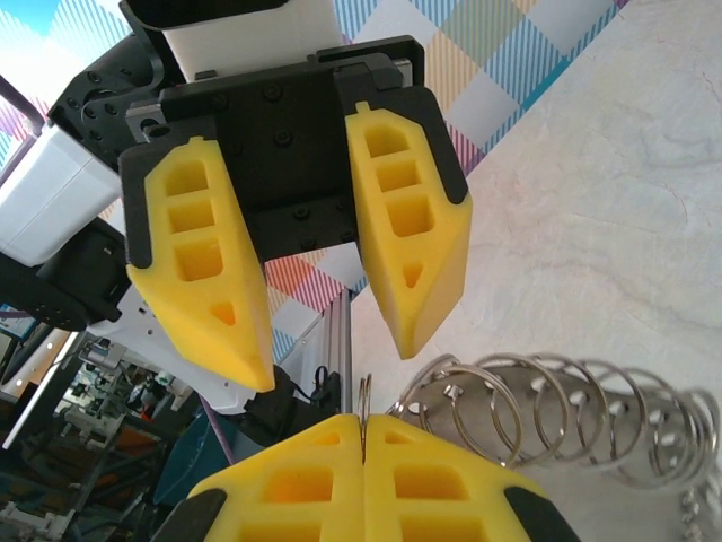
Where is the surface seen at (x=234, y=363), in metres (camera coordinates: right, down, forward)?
(-0.026, 0.020, 0.096)

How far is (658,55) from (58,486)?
363.3cm

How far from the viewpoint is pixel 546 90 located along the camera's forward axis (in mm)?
613

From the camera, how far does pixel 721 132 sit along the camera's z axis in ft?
1.145

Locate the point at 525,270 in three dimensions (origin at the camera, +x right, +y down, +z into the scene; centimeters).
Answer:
(17.5, -0.2, 45.7)

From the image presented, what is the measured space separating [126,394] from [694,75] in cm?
367.0

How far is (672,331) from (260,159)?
0.991ft

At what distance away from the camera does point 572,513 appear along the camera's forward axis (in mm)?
289

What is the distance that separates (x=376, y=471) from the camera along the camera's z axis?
0.068 m

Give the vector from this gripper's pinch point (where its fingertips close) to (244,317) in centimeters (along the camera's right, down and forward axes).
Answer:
(-2.6, -2.5, 0.4)

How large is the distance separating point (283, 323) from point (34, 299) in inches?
21.77

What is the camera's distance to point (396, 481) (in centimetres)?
7.0

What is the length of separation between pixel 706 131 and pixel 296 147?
1.258 feet

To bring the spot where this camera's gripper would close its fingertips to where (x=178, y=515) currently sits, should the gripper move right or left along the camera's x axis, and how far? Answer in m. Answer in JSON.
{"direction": "left", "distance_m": 0.025}

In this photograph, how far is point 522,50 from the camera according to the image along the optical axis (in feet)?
2.120

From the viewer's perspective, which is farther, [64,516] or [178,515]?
[64,516]

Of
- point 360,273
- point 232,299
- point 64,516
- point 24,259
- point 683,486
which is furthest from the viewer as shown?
point 64,516

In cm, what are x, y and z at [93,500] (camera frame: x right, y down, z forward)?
(-183.3, 159.2, 306.3)

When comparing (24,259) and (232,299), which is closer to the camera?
(232,299)

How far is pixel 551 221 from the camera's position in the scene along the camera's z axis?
46.3 centimetres

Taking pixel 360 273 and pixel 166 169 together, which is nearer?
pixel 166 169

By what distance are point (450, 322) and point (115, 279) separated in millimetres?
355

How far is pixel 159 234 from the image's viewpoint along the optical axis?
0.106 meters

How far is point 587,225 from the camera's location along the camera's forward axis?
1.370ft

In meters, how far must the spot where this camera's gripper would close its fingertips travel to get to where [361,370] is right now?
0.554

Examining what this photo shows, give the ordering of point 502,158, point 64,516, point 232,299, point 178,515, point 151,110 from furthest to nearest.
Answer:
1. point 64,516
2. point 502,158
3. point 151,110
4. point 232,299
5. point 178,515

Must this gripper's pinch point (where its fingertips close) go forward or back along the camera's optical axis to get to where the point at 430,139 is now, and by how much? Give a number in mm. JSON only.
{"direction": "forward", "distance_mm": 24}
